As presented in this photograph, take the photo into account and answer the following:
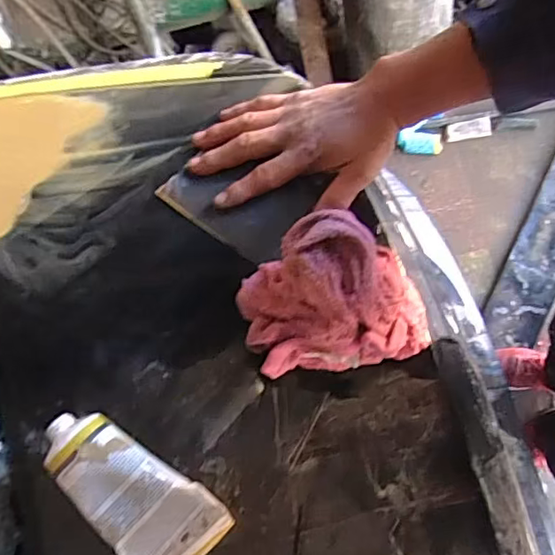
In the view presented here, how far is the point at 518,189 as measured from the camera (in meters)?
1.542

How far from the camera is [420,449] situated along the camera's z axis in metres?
0.441

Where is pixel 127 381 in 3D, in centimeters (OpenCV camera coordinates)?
(-12.4, 8.8, 48.0)

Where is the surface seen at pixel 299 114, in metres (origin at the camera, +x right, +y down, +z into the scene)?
(0.022, -0.153, 0.533)

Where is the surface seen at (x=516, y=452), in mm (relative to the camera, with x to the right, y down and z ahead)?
(352, 258, 784)

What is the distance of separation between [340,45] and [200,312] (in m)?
1.381

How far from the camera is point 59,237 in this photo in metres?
0.540

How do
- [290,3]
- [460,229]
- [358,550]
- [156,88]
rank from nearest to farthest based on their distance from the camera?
[358,550], [156,88], [460,229], [290,3]

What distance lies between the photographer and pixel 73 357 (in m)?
0.494

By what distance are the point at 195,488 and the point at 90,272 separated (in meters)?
0.218

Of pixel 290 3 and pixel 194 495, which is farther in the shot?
pixel 290 3

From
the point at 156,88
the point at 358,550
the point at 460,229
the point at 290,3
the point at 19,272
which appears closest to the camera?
the point at 358,550

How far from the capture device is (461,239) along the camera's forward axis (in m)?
1.546

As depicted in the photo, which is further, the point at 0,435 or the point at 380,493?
the point at 0,435

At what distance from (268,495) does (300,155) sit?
0.977 feet

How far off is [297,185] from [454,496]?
0.304 metres

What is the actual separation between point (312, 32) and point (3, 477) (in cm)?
144.8

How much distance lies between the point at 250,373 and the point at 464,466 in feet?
0.628

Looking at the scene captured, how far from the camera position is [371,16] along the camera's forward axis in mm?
1371

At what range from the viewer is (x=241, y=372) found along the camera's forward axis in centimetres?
47.3

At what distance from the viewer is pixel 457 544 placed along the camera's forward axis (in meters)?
0.415

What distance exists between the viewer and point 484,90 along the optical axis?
1.612 ft

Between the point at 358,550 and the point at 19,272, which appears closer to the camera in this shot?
the point at 358,550
